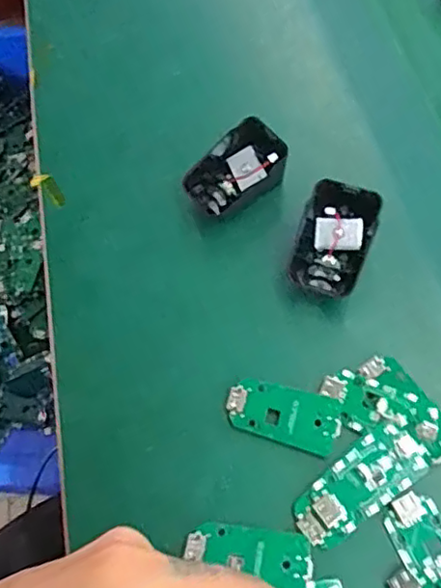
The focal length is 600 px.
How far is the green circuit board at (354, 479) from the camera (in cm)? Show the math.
Edges: (306, 540), (414, 437)
Actual size ≈ 8.0 cm
Size in pixels = √((414 − 306)² + (540 − 437)²) = 149 px
Distance = focal length × actual size / size in pixels = 600 × 8.0 / 149 = 32.2 cm
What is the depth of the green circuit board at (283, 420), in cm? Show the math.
Edges: (226, 395), (341, 431)
Actual size ≈ 6.9 cm
Size in pixels = √((341 − 226)² + (431 − 395)²) = 121 px
Distance = focal length × actual size / size in pixels = 600 × 6.9 / 121 = 34.2 cm
